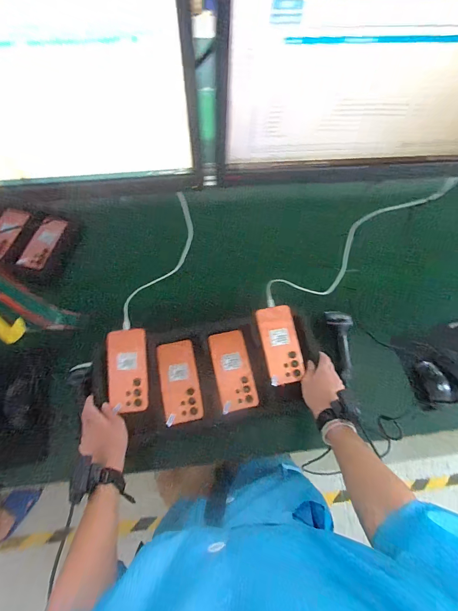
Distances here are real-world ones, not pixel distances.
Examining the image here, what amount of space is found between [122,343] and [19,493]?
0.951 metres

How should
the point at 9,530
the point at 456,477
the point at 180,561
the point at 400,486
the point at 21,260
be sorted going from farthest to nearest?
1. the point at 456,477
2. the point at 9,530
3. the point at 21,260
4. the point at 400,486
5. the point at 180,561

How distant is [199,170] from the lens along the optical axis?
0.398 m

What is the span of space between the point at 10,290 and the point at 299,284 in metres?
0.651

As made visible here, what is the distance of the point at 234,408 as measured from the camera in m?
0.633

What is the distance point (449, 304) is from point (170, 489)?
0.926 meters

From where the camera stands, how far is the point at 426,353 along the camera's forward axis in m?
0.766

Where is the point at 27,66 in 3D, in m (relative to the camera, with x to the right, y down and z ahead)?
(-0.249, -0.295, 0.378)

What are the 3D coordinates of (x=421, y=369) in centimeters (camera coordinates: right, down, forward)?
(47.0, 15.6, 74.9)

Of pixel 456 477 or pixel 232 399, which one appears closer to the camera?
pixel 232 399

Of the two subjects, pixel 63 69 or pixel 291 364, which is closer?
pixel 63 69

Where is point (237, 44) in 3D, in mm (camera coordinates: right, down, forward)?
(7, -226, 266)

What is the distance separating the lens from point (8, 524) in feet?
3.701

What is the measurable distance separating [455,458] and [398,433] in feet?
3.231

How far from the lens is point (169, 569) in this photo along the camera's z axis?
0.318 m

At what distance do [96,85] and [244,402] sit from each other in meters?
0.607

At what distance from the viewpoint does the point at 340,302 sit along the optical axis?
85.1 cm

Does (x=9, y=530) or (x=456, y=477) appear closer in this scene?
(x=9, y=530)

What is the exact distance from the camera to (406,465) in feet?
4.368

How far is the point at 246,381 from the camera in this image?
2.160 ft

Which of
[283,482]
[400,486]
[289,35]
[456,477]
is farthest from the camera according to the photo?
[456,477]

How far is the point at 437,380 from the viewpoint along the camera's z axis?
2.409 ft

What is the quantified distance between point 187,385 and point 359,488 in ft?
1.168
